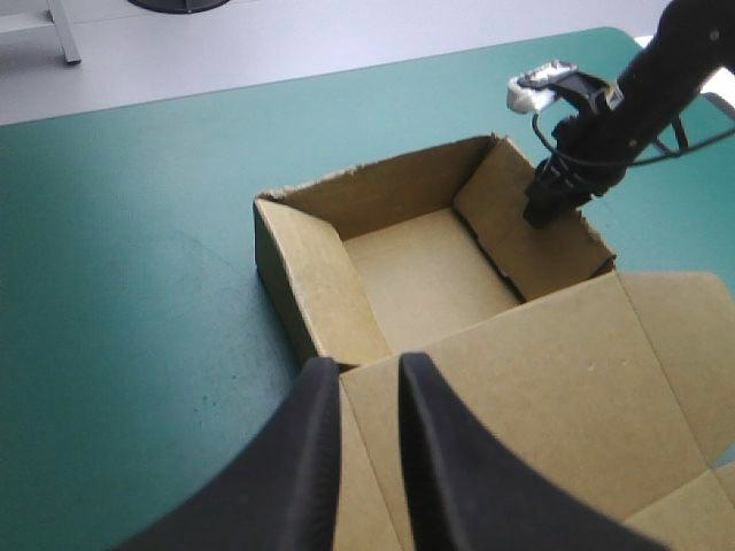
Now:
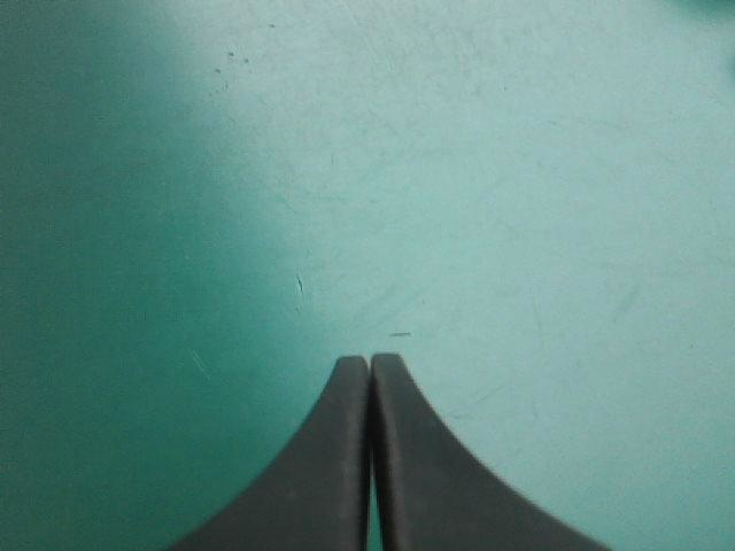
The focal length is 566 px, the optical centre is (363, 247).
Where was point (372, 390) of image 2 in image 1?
on the gripper
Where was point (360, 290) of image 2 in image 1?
out of view
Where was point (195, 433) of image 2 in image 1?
out of view
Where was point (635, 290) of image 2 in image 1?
out of view
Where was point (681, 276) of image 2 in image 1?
out of view
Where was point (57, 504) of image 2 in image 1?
out of view
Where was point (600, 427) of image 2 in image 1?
out of view
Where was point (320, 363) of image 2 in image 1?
out of view
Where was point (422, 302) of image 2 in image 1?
out of view
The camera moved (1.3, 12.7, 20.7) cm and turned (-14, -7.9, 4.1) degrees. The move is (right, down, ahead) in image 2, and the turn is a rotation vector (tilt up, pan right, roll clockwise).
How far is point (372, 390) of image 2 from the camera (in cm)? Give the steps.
Match in image 1: it moves with the camera, so can't triangulate
Depth by eye ~ 9.9 cm
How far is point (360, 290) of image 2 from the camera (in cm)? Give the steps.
Match in image 1: out of view, so can't triangulate
Depth by eye ~ 24.5 cm
